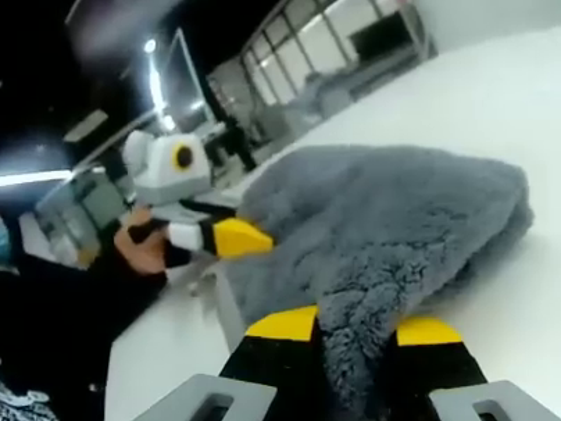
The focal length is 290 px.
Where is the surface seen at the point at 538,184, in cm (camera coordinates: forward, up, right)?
(14.1, 1.3, 17.0)

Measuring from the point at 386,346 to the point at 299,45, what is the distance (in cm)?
538.7

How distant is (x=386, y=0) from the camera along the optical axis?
9.193ft

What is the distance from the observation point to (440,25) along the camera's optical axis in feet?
6.454

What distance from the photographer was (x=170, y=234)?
9.87 inches

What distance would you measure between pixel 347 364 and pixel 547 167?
0.193m

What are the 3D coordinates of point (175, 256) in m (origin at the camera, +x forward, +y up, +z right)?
(0.341, -0.057, -0.129)

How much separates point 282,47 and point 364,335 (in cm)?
577.9

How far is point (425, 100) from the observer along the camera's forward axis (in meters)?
0.448

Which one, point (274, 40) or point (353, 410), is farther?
point (274, 40)

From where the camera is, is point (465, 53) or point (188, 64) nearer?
point (188, 64)

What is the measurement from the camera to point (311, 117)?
8.047 feet

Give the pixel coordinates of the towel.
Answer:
(397, 213)

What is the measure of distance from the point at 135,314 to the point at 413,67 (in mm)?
2748

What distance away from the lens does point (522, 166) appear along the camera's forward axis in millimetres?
164

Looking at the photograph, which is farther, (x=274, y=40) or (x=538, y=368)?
(x=274, y=40)

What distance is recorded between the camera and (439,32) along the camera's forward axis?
2.022 meters

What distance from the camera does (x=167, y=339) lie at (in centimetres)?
25.7
